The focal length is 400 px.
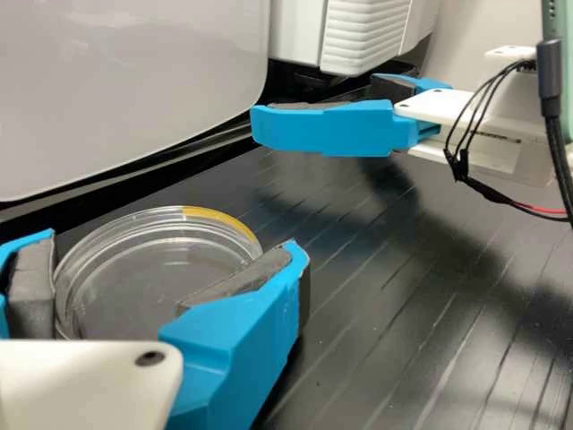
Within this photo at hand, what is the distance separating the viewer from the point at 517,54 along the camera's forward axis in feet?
0.743

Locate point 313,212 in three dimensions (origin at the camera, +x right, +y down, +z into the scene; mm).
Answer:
(21, -1, 284)

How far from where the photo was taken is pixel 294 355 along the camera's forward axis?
18.8cm

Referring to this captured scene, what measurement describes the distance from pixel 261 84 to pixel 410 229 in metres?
0.217

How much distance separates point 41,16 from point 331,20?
9.93 inches

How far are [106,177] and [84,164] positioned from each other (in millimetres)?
27

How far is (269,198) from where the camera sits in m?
0.295

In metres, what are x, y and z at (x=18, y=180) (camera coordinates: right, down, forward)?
(-0.161, -0.020, 0.246)

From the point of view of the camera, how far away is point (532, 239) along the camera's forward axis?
0.275 meters

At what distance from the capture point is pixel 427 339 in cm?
20.1

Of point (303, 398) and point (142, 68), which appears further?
point (142, 68)

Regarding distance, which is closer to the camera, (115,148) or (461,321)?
(461,321)

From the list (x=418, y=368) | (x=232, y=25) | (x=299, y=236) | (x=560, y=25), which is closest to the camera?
(x=560, y=25)

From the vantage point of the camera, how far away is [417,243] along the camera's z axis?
26.3cm

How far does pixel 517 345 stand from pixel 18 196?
0.293 m

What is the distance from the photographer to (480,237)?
272 mm

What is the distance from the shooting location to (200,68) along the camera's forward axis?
13.00 inches

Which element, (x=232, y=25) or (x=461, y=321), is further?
(x=232, y=25)

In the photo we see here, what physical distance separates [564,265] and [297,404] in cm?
19.7

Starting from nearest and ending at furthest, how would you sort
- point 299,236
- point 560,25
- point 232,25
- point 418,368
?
point 560,25 → point 418,368 → point 299,236 → point 232,25

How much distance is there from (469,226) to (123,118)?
25.7 cm

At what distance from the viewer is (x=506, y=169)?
24.0cm

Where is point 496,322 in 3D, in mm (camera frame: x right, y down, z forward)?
(111, 57, 212)
